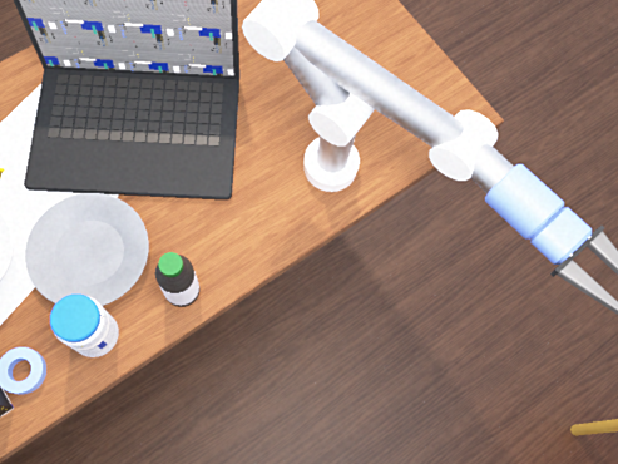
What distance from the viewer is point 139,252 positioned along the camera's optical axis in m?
0.999

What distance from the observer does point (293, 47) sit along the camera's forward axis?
2.696ft

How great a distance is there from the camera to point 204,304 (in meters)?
0.997

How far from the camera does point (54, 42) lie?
1.030 meters

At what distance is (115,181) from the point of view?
103.6 centimetres

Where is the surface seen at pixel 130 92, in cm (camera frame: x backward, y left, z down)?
(-108.5, 28.4, -22.2)

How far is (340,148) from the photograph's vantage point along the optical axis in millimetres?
959

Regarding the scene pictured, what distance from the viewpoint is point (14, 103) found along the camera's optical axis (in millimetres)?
1080

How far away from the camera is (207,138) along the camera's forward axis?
1.069 metres

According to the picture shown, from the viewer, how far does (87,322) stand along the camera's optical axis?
2.810ft
